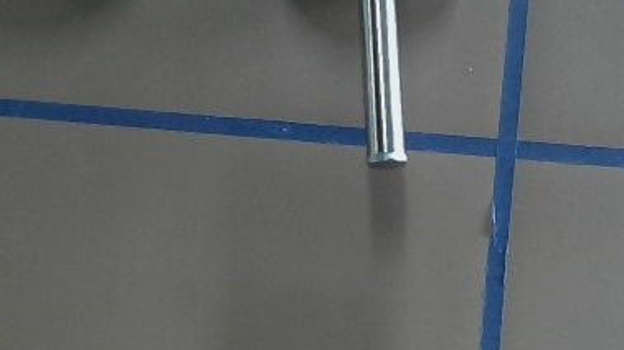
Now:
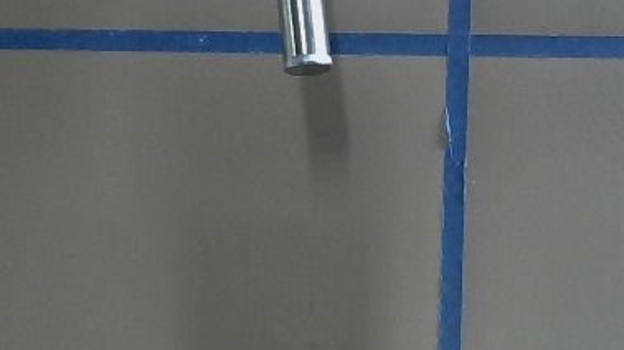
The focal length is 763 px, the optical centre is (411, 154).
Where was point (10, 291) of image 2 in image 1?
[96, 338]
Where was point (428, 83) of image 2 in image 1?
[478, 179]
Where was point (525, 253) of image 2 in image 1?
[555, 333]
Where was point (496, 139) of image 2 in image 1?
[534, 231]
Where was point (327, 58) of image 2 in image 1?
[403, 157]
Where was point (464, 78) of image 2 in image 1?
[510, 177]
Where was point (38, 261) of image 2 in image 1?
[124, 313]
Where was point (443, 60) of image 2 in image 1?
[492, 160]
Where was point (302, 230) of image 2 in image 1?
[361, 300]
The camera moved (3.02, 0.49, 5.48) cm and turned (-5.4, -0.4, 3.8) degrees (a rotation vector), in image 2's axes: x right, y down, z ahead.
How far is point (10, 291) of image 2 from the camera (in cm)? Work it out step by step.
Match in image 1: (96, 338)
Lens distortion: small
Corrected for the turn = (96, 338) rotated by (5.4, 0.4, -3.8) degrees = (118, 283)
Parallax in x = 118 - 10 = 108 px
Pixels from centre = 118 - 411 = -293 px
Depth = (focal length × move right - pixels from centre × move ahead) / parallax = (763 × 3.02 - (-293) × 5.48) / 108 = (2304.26 - (-1605.64)) / 108 = 3909.9 / 108 = 36.2 cm
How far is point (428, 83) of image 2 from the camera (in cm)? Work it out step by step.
Match in image 1: (478, 179)
Lens distortion: small
Corrected for the turn = (478, 179) rotated by (5.4, 0.4, -3.8) degrees = (483, 102)
Parallax in x = 483 - 428 = 55 px
Pixels from centre = 483 - 411 = 72 px
Depth = (focal length × move right - pixels from centre × move ahead) / parallax = (763 × 3.02 - 72 × 5.48) / 55 = (2304.26 - 394.56) / 55 = 1909.7 / 55 = 34.7 cm
